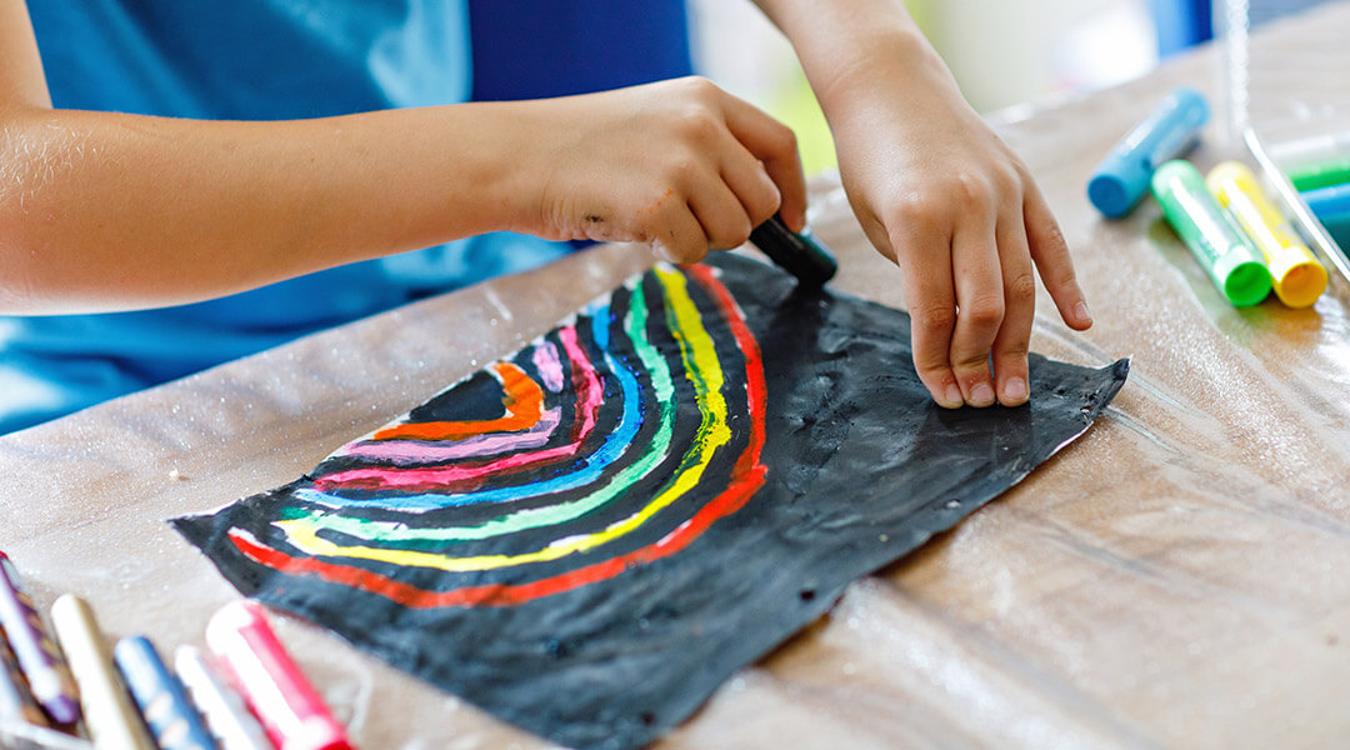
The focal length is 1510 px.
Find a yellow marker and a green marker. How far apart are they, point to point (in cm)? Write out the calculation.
Yellow marker: at (1269, 235), depth ≈ 57.4 cm
Green marker: at (1211, 234), depth ≈ 58.8 cm
Offset across the image ≈ 1.7 cm
Depth offset = 58.8 − 57.4 = 1.4 cm
Straight-line distance = √(offset across the image² + depth offset²) = √(1.7² + 1.4²) = 2.2 cm
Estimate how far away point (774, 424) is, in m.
0.51
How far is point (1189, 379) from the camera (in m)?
0.52
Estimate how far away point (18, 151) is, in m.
0.50
